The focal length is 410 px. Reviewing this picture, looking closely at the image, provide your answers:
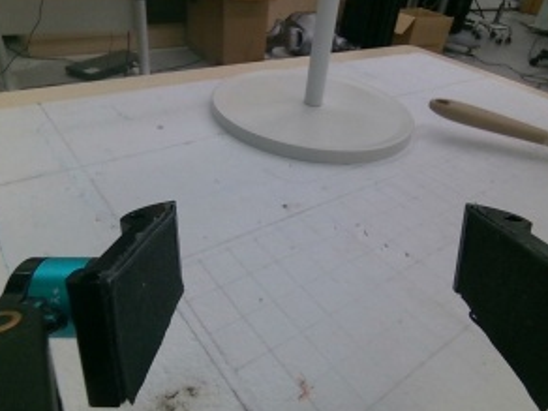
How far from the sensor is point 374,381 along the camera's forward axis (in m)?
0.191

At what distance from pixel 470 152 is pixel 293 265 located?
25.1 centimetres

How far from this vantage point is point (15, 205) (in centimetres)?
26.9

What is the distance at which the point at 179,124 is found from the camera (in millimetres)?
386

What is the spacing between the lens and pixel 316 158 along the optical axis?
35.2 cm

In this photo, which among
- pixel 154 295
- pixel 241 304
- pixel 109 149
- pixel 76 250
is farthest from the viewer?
pixel 109 149

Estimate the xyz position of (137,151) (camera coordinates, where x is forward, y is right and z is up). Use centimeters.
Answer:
(34.1, -11.3, 4.5)

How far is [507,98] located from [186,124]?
0.438 metres

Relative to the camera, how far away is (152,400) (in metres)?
0.174

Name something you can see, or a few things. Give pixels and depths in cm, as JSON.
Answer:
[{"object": "handle", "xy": [490, 124], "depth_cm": 39.8}]

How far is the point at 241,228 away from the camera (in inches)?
10.75

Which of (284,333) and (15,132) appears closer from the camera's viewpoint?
(284,333)

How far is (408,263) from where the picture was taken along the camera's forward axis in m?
0.260

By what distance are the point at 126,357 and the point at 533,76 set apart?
374.1cm

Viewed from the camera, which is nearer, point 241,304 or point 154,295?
point 154,295

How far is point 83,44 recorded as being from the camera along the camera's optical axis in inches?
95.50

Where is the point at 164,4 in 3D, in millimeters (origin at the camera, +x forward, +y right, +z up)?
(2524, -678, 1241)

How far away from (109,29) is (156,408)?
209.7 centimetres
